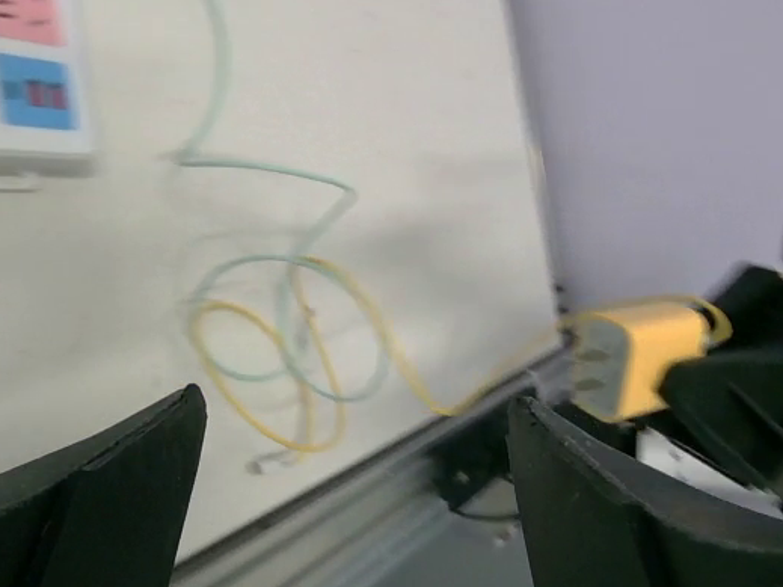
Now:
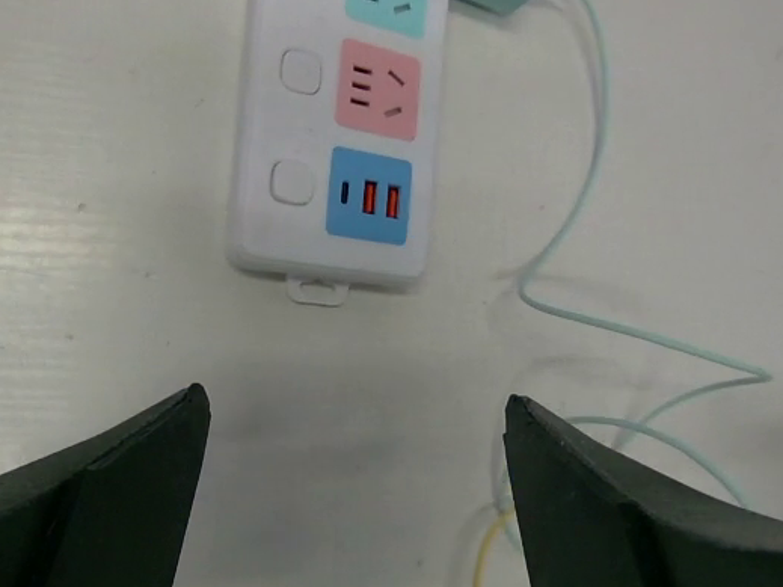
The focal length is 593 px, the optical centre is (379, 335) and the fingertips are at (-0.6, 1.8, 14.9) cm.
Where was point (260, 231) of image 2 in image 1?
out of view
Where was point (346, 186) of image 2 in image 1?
[10, 85]
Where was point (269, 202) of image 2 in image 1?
out of view
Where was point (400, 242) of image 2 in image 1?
[73, 127]
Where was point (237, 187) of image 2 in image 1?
out of view
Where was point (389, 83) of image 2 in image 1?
out of view
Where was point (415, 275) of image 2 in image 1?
[93, 151]
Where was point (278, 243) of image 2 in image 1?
out of view
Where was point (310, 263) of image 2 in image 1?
out of view
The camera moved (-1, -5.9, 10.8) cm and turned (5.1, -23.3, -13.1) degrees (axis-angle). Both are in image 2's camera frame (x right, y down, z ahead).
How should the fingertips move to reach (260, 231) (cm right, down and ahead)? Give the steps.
In image 1: out of view, so can't triangulate
Estimated depth ≈ 21.4 cm
Right of the camera = (x - centre x) × depth / focal length = (260 - 379) × 21.4 / 593 = -4.3 cm
Down from the camera = (y - centre y) × depth / focal length = (231 - 335) × 21.4 / 593 = -3.8 cm
From the fingertips = (right, down, depth) - fingertips = (-4.3, -3.8, 21.4) - (-0.6, 1.8, 14.9) = (-3.7, -5.6, 6.5) cm
Between the fingers? no
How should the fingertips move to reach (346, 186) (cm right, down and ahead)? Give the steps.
In image 1: (10, 85)
Lens distortion: too large to triangulate
Estimated depth ≈ 22.7 cm
Right of the camera = (x - centre x) × depth / focal length = (346 - 379) × 22.7 / 593 = -1.3 cm
Down from the camera = (y - centre y) × depth / focal length = (186 - 335) × 22.7 / 593 = -5.7 cm
From the fingertips = (right, down, depth) - fingertips = (-1.3, -5.7, 22.7) - (-0.6, 1.8, 14.9) = (-0.7, -7.5, 7.8) cm
Between the fingers? no
